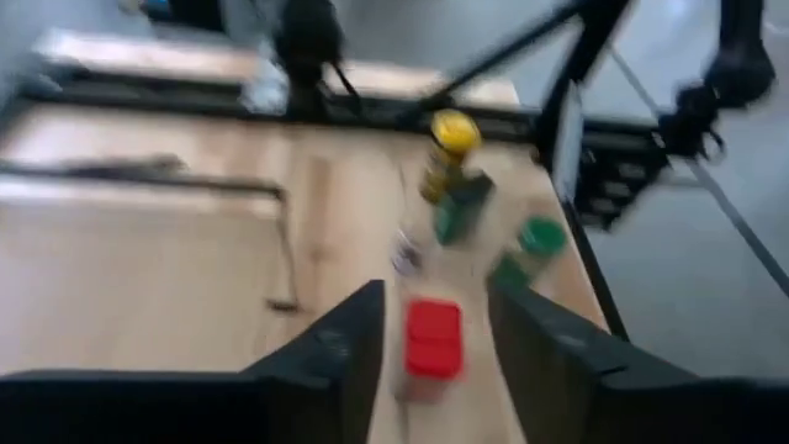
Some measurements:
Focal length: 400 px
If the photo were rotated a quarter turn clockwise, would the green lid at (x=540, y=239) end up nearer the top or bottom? Bottom
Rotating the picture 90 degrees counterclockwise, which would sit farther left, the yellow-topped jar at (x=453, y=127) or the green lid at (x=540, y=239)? The yellow-topped jar
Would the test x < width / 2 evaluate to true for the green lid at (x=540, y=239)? No
